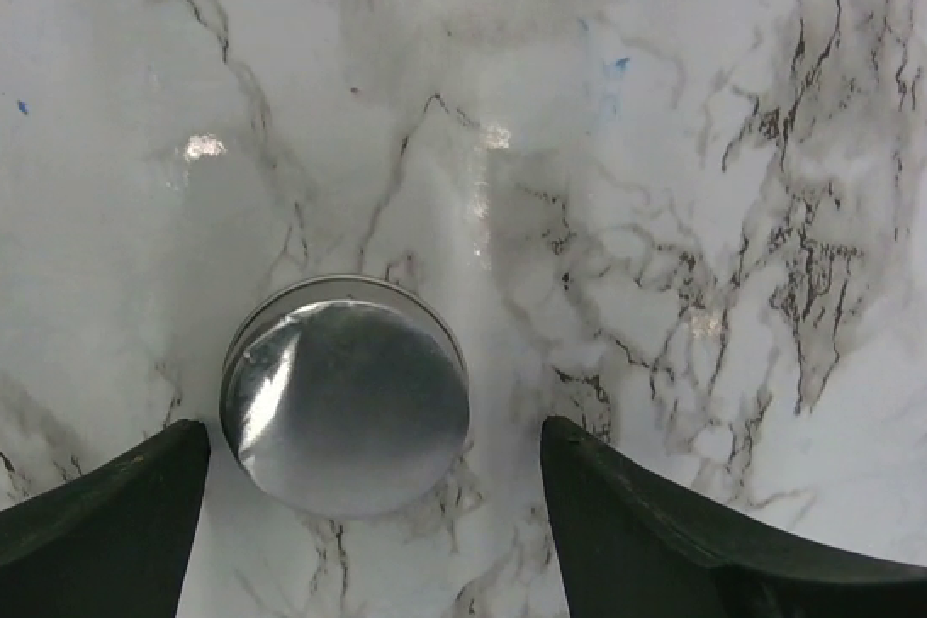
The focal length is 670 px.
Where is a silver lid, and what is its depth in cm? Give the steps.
Position in the image: (345, 381)
Endpoints: (221, 397), (467, 397)
Apparent size = 467 - 221 = 246 px
Physical size ~ 5.1 cm
Distance = focal length * physical size / apparent size = 670 * 5.1 / 246 = 13.9 cm
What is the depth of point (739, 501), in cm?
16.3
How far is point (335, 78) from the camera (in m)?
0.126
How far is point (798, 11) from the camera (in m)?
0.123
